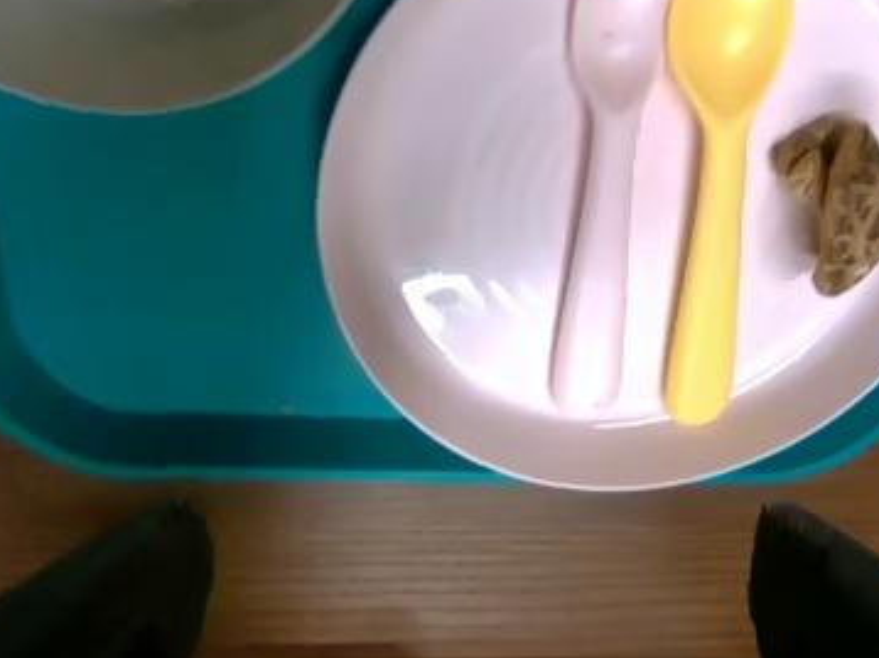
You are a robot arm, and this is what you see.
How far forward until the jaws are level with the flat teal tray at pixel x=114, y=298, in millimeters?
138 millimeters.
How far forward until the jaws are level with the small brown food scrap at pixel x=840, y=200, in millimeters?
129 millimeters.
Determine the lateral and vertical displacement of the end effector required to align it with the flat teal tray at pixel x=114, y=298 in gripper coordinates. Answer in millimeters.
111 millimeters to the left / 46 millimeters down.
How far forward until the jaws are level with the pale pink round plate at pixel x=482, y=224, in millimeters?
143 millimeters.
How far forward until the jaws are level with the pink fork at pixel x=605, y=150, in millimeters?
145 millimeters.
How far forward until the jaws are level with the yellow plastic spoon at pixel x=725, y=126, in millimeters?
141 millimeters.
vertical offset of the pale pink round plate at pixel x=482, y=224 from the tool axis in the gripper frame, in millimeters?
24 millimeters down.
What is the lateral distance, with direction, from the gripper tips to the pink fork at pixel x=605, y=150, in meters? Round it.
0.03 meters to the right.
